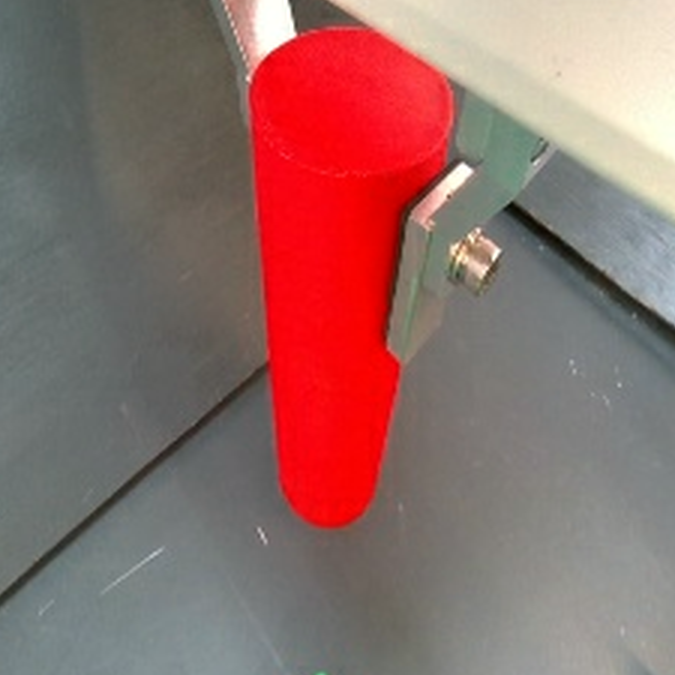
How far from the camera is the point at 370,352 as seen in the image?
0.472 feet

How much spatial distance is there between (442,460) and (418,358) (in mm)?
48

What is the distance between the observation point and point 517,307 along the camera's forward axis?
0.945 ft

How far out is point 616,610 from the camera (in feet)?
0.681

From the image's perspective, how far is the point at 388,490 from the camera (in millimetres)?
228

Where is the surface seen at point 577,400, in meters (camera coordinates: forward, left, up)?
(0.258, -0.129, -0.026)

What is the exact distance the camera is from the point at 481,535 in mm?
220

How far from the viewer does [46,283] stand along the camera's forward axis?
192 mm

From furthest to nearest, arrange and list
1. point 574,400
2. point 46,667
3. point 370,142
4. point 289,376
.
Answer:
point 574,400 → point 46,667 → point 289,376 → point 370,142

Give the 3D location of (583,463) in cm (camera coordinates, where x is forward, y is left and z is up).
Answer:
(24.1, -12.4, -4.8)

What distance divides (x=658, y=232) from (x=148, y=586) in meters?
0.307

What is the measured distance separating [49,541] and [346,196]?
0.589ft

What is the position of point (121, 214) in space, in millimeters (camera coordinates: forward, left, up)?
(208, 98, 42)

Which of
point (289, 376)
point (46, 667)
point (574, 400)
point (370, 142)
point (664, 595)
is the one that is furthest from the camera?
point (574, 400)

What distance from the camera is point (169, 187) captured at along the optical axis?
21.9cm

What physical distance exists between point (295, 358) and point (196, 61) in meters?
0.140

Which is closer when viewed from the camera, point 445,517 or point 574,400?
point 445,517

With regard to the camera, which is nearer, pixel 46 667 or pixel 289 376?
pixel 289 376

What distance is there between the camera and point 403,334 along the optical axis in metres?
0.130

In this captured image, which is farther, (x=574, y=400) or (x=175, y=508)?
(x=574, y=400)

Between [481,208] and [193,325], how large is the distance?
0.160m

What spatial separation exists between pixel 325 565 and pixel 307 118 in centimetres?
15.1

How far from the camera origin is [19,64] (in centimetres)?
18.5
